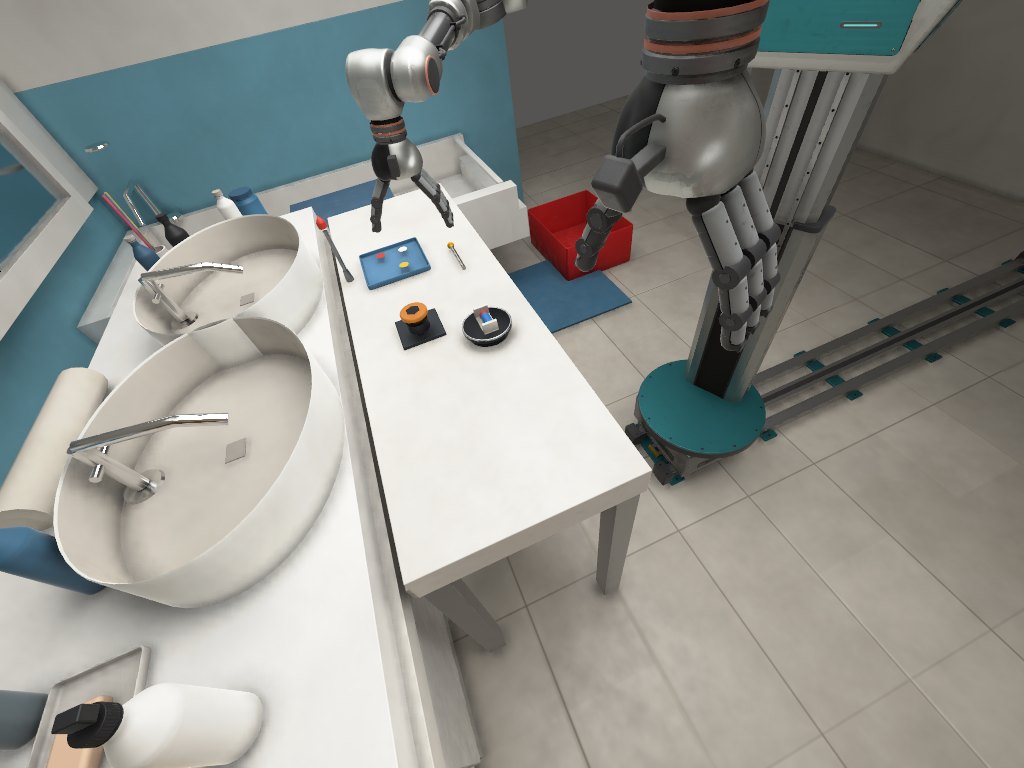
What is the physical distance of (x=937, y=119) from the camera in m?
2.597

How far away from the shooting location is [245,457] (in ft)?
2.721

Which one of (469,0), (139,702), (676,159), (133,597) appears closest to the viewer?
(676,159)

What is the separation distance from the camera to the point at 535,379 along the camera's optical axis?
0.875m

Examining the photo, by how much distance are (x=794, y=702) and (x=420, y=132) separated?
3.148 m

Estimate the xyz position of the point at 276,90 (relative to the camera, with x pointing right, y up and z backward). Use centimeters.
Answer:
(-125.4, 156.3, -217.4)

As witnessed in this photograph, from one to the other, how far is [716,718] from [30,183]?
3130 mm

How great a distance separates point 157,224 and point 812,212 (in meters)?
3.110

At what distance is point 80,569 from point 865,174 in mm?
4153

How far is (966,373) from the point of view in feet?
5.618

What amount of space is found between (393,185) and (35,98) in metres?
1.623

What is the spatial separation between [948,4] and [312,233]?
5.216 feet

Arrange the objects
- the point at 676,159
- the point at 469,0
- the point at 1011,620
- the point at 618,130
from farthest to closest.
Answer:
the point at 1011,620 > the point at 469,0 > the point at 618,130 > the point at 676,159

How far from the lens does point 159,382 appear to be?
3.006 feet

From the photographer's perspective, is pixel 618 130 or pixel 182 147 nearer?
pixel 618 130

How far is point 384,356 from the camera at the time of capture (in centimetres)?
98.8

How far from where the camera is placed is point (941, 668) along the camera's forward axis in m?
1.130

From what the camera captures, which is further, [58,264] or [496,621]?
[58,264]

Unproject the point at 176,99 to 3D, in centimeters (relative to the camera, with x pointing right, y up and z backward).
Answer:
(-169.0, 143.3, -205.6)

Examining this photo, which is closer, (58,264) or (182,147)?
(58,264)

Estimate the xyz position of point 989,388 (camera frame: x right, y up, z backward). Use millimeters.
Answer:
(1935, -18, -1654)

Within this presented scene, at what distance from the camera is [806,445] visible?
5.259 feet

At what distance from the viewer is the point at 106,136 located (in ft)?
6.729
